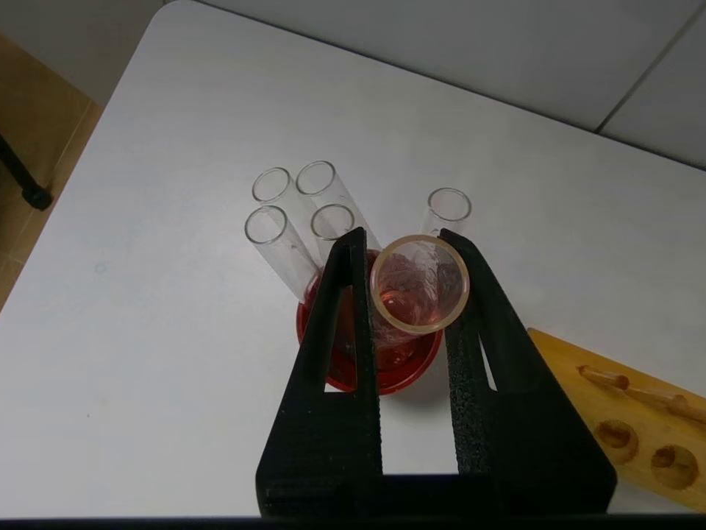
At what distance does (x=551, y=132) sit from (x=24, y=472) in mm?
492

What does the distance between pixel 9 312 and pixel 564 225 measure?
0.45m

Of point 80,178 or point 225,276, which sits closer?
point 225,276

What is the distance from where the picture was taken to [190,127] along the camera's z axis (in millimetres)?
409

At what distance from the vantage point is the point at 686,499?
23.8 centimetres

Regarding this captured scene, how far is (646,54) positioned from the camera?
27.2 cm

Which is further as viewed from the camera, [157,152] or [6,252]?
[6,252]

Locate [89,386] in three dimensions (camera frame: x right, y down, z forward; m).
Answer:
(-0.209, 0.096, 0.379)

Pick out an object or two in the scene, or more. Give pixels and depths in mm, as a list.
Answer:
- cup (404, 367): 267 mm

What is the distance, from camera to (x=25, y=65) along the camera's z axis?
1.42 metres

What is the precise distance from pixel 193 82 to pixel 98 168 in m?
0.11

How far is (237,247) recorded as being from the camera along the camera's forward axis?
1.259 feet

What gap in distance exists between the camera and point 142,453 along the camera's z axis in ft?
1.19

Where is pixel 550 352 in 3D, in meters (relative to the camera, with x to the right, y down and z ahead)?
(0.138, 0.061, 0.326)

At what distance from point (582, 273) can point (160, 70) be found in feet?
1.29

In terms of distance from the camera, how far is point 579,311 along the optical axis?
1.127ft

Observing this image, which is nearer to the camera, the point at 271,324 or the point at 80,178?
the point at 271,324

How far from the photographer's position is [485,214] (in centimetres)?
36.5
